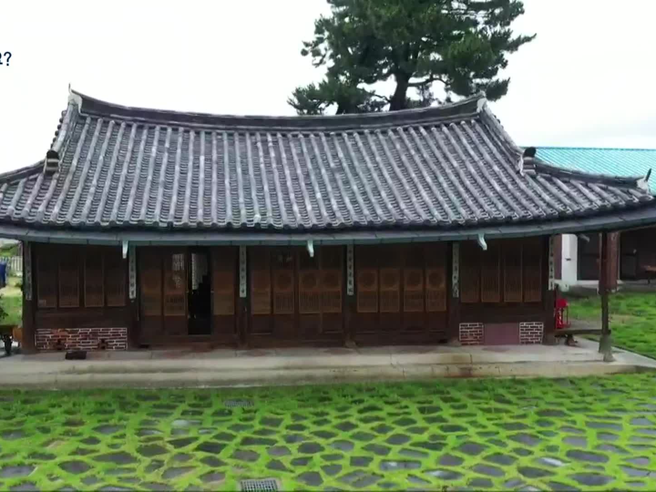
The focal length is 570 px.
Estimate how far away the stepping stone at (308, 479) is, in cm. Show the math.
Endpoints: (297, 479), (322, 479)
Real size ~ 31.6 cm
Size in the image = 322 - 297 = 25 px
Depth = focal length * real size / size in the image = 570 * 31.6 / 25 = 720.5 cm
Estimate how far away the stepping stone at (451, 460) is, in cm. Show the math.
Endpoints: (438, 459), (463, 462)
Real size ~ 33.1 cm
Size in the image = sqrt((463 - 438)**2 + (462 - 459)**2) = 25 px
Depth = focal length * real size / size in the image = 570 * 33.1 / 25 = 754.7 cm
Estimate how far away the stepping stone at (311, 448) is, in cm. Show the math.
Endpoints: (297, 448), (324, 448)
Real size ~ 38.5 cm
Size in the image = 324 - 297 = 27 px
Depth = focal length * real size / size in the image = 570 * 38.5 / 27 = 812.8 cm
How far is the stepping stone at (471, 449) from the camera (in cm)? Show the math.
Endpoints: (459, 445), (483, 450)
Real size ~ 34.3 cm
Size in the image = sqrt((483 - 459)**2 + (450 - 445)**2) = 25 px
Depth = focal length * real size / size in the image = 570 * 34.3 / 25 = 782.0 cm
